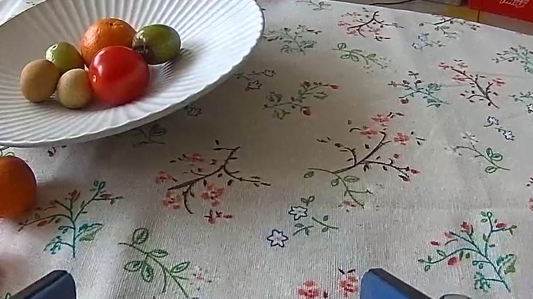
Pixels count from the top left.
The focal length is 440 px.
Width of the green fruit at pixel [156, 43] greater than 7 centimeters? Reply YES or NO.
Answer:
NO.
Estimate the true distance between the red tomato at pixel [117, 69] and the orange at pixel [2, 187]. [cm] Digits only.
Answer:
9.7
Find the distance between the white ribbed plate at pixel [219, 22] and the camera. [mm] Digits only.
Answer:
290
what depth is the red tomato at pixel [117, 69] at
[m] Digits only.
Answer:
0.252
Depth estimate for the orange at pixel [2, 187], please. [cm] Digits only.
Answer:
20.5
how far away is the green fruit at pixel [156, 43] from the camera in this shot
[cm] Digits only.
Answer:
27.1
